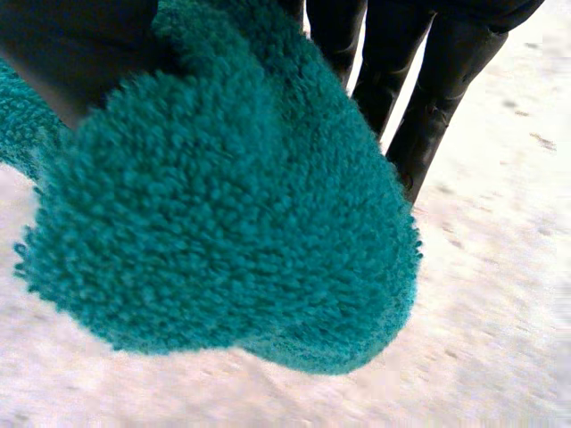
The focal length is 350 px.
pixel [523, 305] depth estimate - 44 cm
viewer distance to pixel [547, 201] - 49 cm
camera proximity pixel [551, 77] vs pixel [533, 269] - pixel [533, 269]
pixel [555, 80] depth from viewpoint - 56 cm
